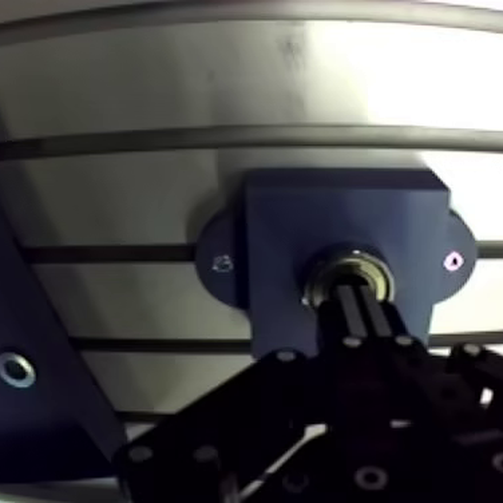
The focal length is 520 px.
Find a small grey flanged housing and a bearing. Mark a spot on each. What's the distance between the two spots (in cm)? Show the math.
Small grey flanged housing: pixel (288, 228), depth ~ 18.5 cm
Bearing: pixel (331, 268), depth ~ 18.4 cm
Difference across the image ~ 2.1 cm
Depth difference = 18.5 - 18.4 = 0.1 cm
Total distance = sqrt(difference across the image**2 + depth difference**2) = sqrt(2.1**2 + 0.1**2) = 2.1 cm
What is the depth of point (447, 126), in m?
0.190
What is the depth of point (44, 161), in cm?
19.9
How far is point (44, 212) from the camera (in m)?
0.210
